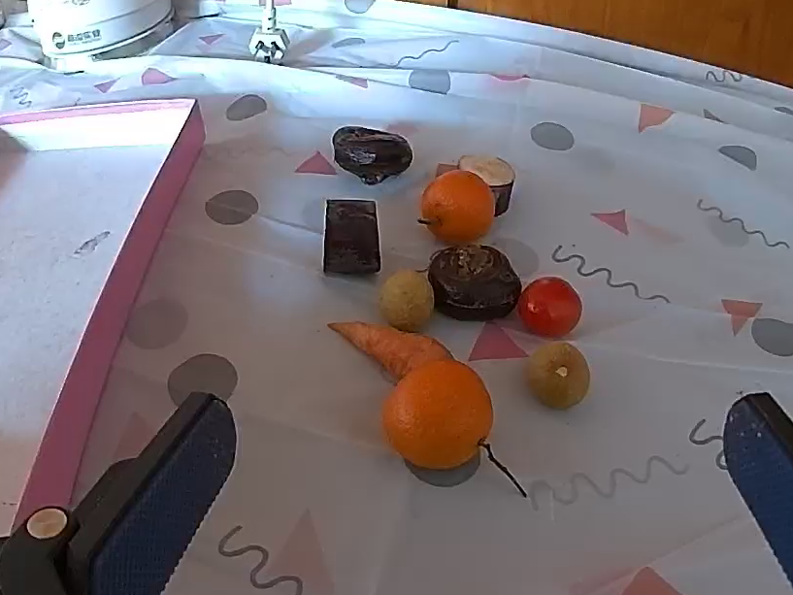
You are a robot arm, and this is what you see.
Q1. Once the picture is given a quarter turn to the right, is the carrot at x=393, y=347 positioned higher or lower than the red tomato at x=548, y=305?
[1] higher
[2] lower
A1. 1

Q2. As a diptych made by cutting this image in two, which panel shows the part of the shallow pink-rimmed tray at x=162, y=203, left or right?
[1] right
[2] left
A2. 2

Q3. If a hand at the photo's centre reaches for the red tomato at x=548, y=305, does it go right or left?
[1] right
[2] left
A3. 1

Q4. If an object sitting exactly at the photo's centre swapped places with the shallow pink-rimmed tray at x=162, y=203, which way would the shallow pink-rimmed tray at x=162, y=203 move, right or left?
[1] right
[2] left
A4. 1

